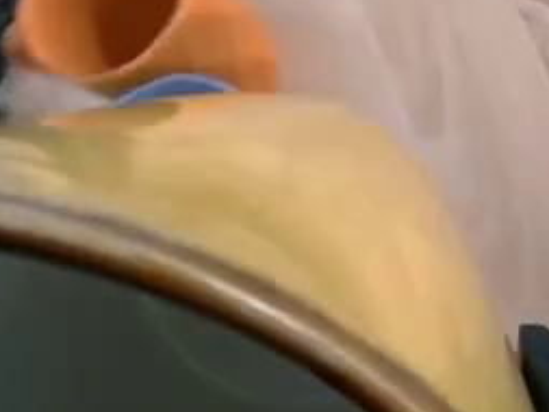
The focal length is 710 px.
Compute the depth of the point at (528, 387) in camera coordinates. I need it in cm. 8.0 cm
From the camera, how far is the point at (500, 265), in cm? 31.7 cm
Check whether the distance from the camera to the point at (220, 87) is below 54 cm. yes
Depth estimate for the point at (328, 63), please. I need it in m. 0.381 m
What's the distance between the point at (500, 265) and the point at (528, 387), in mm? 248 mm
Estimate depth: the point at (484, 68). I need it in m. 0.341 m
